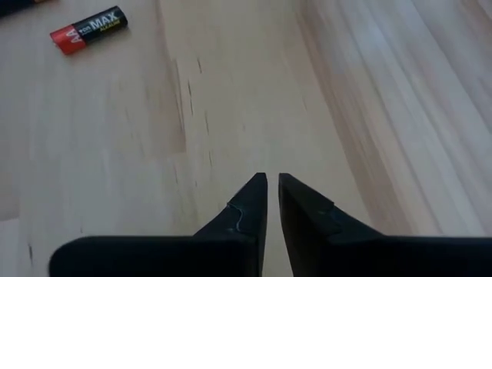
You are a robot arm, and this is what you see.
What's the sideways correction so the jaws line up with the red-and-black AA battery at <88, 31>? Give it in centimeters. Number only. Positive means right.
-11.9
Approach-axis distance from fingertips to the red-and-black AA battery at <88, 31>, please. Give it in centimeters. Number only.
8.7
